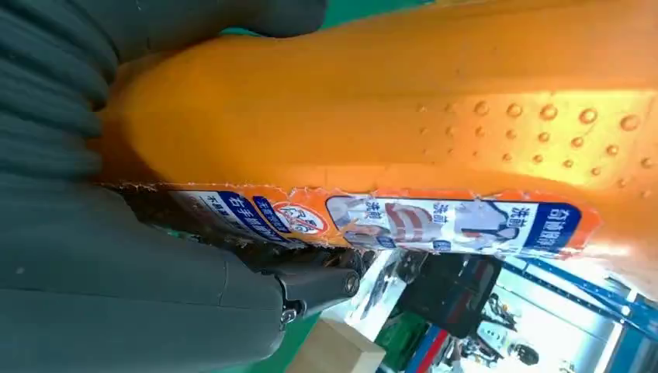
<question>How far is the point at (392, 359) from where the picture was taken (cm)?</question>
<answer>205</answer>
